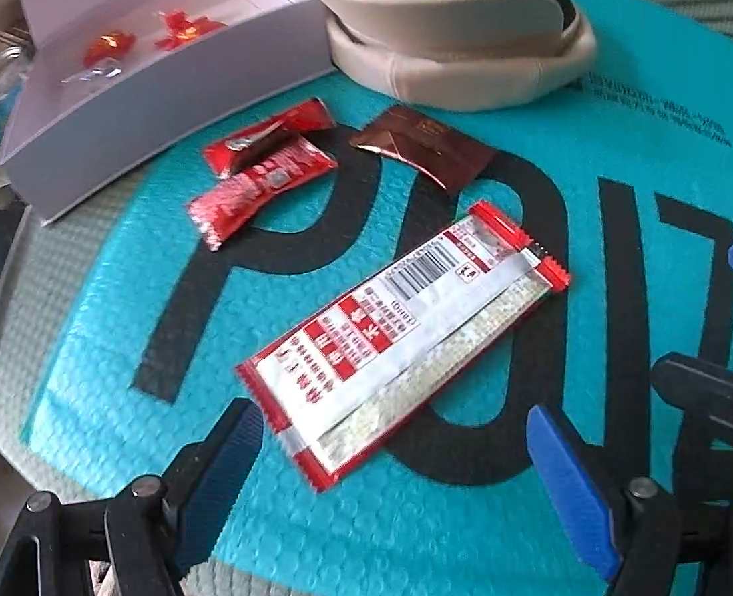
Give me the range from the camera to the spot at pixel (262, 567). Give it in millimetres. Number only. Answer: 124
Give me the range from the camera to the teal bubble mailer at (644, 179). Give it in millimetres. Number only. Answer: 200
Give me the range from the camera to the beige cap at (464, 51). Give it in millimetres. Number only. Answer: 185
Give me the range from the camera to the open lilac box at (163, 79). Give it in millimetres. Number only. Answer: 187
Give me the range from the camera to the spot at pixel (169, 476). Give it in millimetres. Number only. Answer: 77
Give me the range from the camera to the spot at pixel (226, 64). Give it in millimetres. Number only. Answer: 202
